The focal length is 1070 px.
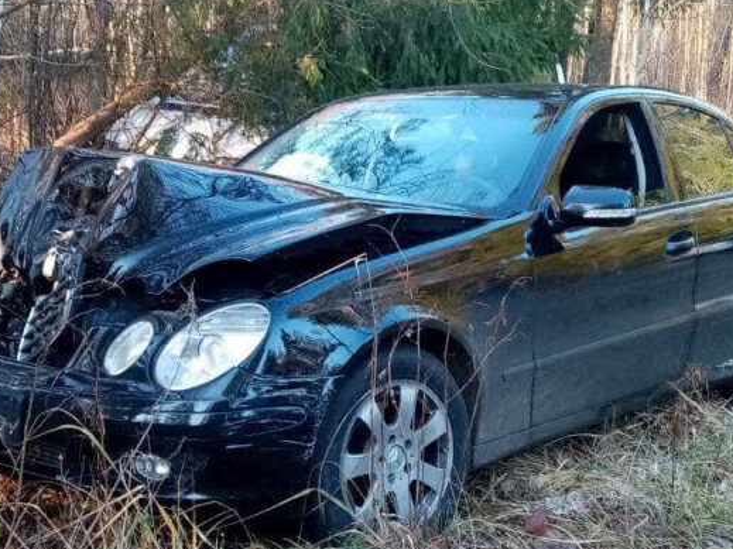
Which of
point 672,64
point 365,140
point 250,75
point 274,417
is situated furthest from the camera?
point 672,64

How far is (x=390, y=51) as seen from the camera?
805 centimetres

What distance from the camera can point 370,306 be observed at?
333 centimetres

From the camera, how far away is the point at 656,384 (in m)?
4.63

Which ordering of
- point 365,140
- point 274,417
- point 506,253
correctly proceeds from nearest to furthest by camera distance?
1. point 274,417
2. point 506,253
3. point 365,140

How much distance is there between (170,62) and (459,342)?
14.1ft

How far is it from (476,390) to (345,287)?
0.67 m

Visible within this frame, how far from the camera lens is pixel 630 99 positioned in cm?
480

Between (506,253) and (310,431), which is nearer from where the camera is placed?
(310,431)

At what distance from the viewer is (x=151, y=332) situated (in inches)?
126

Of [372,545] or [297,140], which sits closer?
[372,545]

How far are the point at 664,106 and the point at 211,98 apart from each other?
3425 mm

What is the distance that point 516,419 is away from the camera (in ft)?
12.8

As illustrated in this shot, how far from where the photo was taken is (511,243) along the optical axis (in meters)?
3.89

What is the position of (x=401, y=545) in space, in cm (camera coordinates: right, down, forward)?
(10, 78, 321)

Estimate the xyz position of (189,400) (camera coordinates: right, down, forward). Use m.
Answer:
(-0.50, 0.36, 3.04)

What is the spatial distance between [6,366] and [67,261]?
41 centimetres

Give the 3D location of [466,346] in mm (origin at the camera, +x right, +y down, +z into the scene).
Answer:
(325, 235, 3647)

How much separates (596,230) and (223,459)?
6.27ft

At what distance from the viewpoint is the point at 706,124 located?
5.33m

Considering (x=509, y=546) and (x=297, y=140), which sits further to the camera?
(x=297, y=140)

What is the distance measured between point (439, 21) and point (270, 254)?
16.6 ft

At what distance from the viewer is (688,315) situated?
474 cm
